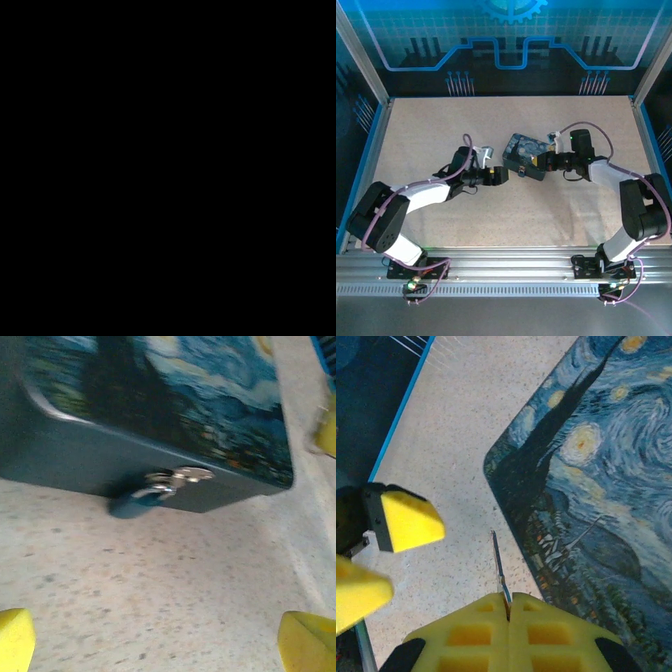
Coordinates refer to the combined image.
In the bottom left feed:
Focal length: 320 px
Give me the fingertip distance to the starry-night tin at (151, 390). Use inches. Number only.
3.8
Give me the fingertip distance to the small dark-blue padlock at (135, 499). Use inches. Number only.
3.8
